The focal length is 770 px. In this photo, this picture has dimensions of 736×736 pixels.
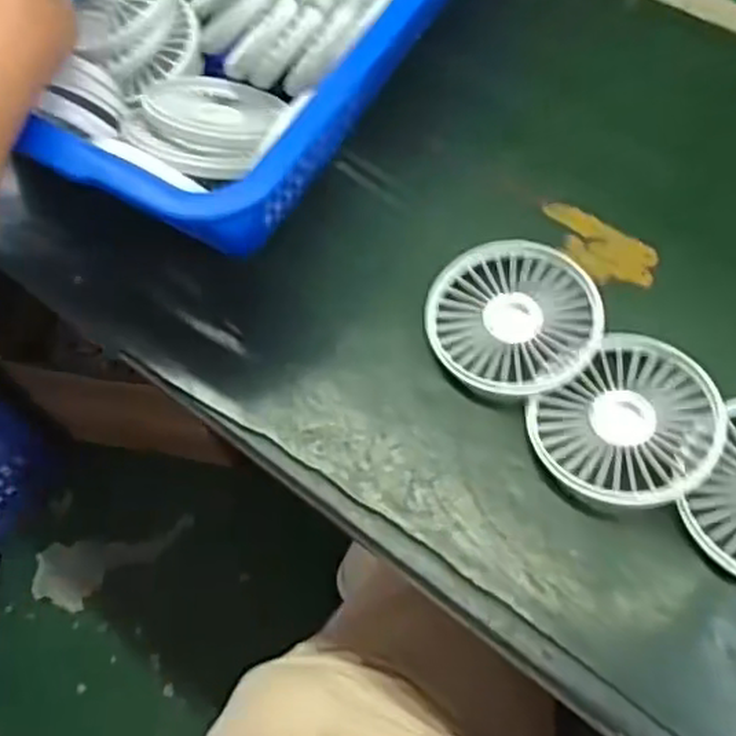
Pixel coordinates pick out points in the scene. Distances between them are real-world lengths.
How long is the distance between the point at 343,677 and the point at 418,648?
64 mm

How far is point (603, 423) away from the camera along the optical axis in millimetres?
391

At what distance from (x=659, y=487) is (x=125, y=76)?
37.8cm

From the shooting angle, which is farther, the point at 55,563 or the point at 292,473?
the point at 55,563

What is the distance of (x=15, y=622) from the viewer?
3.439ft

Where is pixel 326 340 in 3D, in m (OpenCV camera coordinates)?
(-0.025, -0.017, 0.443)

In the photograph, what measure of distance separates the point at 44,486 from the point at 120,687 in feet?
0.929

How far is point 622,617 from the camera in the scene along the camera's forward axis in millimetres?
371

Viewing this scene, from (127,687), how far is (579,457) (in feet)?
2.807

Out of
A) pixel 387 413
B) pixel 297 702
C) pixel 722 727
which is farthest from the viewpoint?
pixel 297 702

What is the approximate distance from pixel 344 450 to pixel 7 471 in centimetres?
80.3

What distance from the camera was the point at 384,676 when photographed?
1.717 feet

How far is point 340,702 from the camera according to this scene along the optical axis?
504 mm

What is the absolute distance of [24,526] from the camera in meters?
1.065

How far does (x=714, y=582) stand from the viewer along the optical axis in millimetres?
373

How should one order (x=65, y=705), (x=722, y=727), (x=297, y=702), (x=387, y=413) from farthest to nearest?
(x=65, y=705)
(x=297, y=702)
(x=387, y=413)
(x=722, y=727)

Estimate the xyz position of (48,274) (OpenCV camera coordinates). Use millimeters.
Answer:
(-192, -57, 451)

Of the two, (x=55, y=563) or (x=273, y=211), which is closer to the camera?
(x=273, y=211)

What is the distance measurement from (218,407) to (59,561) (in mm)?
797

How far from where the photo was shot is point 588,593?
376mm

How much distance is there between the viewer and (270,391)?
0.425 meters

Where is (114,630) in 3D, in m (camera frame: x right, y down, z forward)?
(-0.342, 0.347, 1.054)
